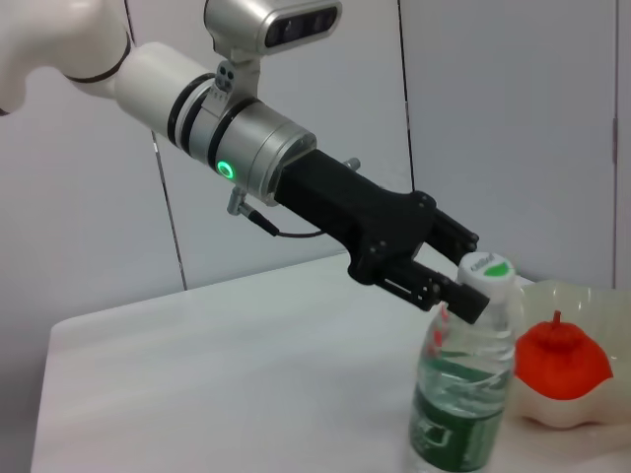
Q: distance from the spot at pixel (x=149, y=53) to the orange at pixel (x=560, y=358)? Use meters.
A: 0.386 m
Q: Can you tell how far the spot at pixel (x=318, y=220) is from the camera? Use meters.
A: 0.378 m
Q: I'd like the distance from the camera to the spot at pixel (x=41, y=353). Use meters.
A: 0.855 m
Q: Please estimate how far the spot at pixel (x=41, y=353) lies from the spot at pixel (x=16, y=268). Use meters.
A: 0.129 m
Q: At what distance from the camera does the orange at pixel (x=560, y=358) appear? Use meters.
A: 0.481 m
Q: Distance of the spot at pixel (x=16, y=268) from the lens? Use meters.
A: 0.819 m
